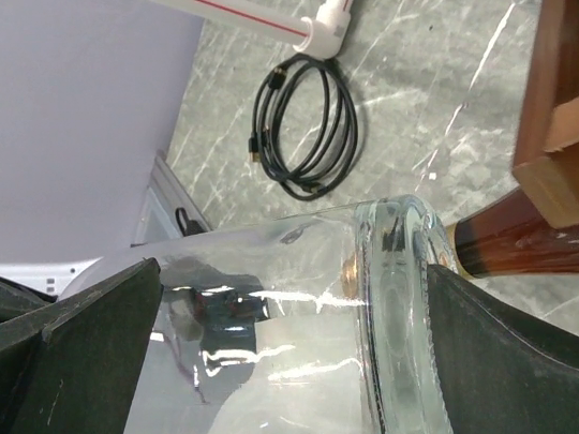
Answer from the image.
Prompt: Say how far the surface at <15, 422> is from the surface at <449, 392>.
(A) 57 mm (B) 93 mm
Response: (B)

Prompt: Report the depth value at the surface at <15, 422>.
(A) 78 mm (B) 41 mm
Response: (A)

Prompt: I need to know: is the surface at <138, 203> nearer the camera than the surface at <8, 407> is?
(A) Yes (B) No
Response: (B)

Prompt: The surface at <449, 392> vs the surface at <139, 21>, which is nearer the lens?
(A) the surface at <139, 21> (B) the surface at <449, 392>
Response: (B)

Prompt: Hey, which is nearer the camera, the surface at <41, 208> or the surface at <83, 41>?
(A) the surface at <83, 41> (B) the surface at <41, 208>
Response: (A)

